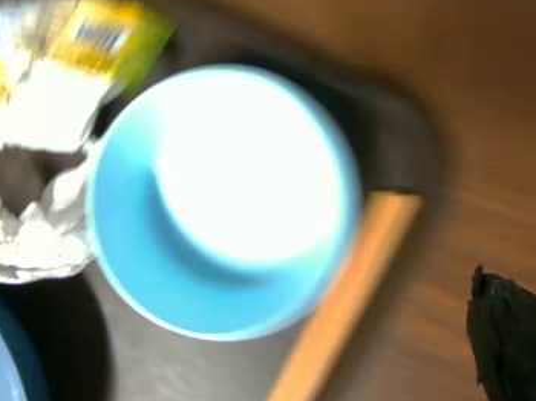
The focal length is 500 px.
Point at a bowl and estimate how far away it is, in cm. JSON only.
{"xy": [222, 195], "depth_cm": 26.3}
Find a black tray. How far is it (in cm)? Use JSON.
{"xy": [127, 369], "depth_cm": 27.4}
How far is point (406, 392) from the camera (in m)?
0.24
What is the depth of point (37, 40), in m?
0.27
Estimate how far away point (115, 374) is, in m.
0.28
